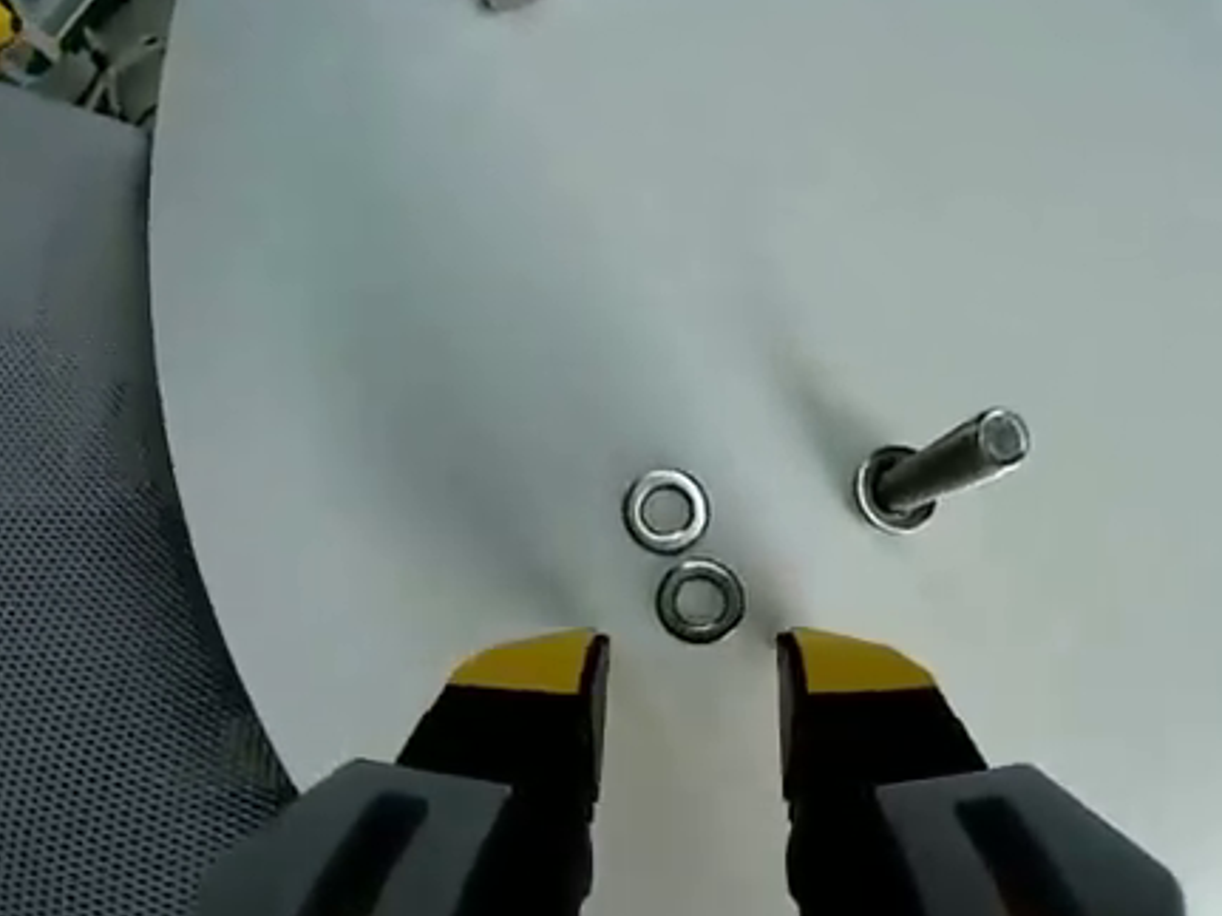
**Question:** What's the z-distance of the washer @ (662, 540) from the camera?
a) 7 cm
b) 13 cm
**Answer:** b

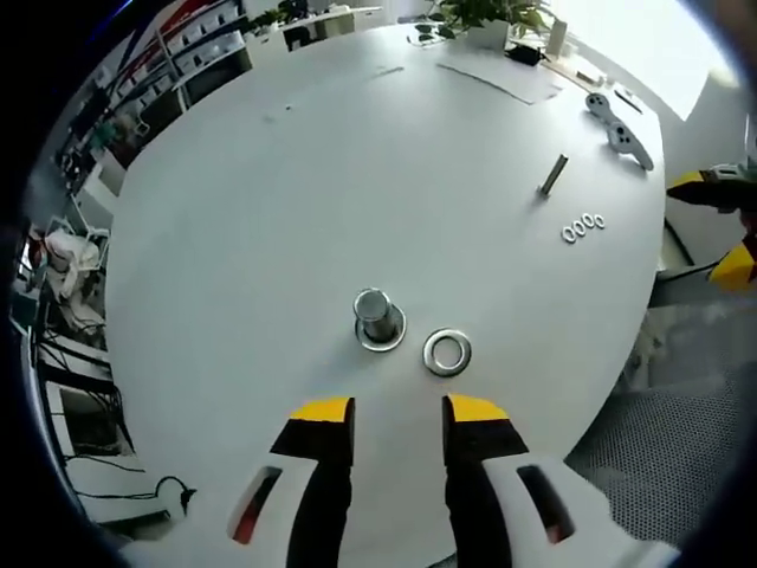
**Question:** What's the z-distance of the washer @ (440, 369) from the camera?
a) 8 cm
b) 18 cm
c) 37 cm
**Answer:** b

